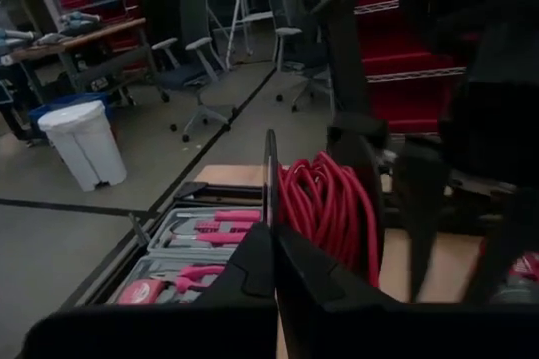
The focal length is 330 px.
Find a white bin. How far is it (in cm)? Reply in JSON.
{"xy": [75, 125], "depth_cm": 223.5}
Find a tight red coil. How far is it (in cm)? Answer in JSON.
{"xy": [321, 190], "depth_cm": 12.9}
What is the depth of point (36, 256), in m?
2.000
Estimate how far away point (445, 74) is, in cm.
157.1
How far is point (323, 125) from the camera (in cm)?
272.4
